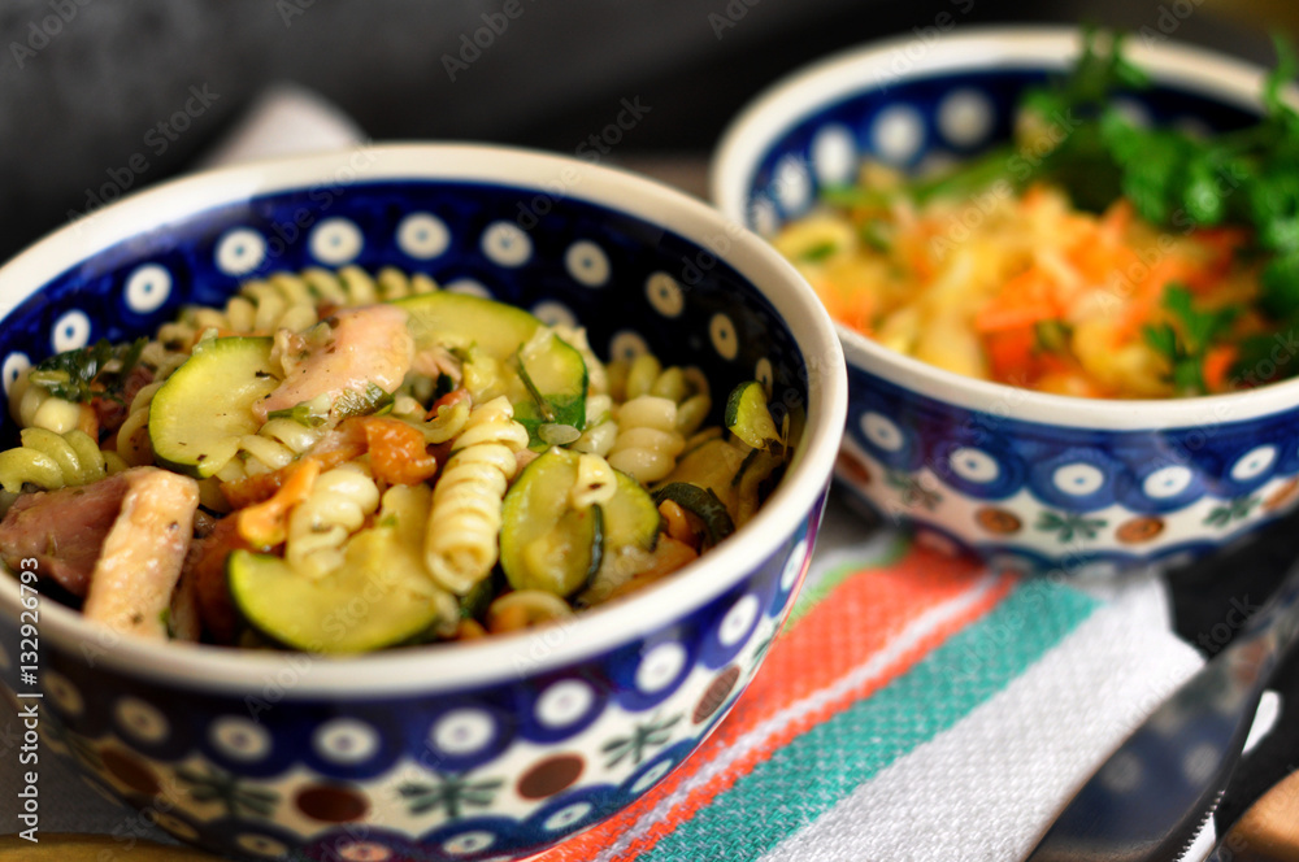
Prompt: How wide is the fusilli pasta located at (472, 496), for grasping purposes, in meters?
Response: 0.012 meters

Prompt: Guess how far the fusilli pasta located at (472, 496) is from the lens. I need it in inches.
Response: 10.9 inches

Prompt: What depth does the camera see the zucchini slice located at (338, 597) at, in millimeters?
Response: 268 millimeters

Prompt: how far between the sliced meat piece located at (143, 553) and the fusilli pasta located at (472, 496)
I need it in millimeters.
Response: 57 millimeters

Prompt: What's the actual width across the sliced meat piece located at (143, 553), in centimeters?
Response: 1.4 centimeters

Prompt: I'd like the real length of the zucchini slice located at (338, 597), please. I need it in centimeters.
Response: 3.6 centimeters

